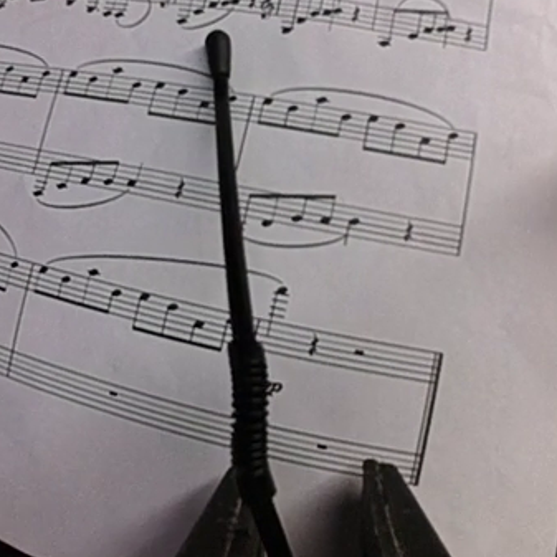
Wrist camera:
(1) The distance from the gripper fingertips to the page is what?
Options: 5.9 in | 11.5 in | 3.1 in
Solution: 3.1 in
